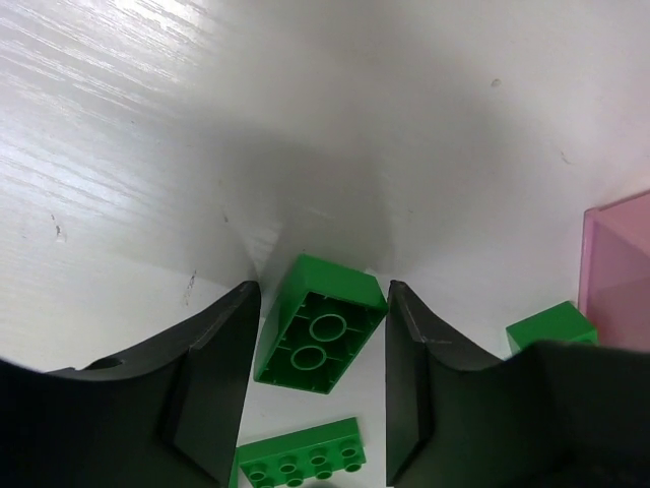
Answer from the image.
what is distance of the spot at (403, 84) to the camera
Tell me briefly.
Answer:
11.8 cm.
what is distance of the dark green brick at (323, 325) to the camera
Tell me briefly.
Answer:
14.0 cm.
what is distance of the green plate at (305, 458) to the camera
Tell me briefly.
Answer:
20.3 cm.
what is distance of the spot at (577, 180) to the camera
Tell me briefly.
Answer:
14.6 cm.
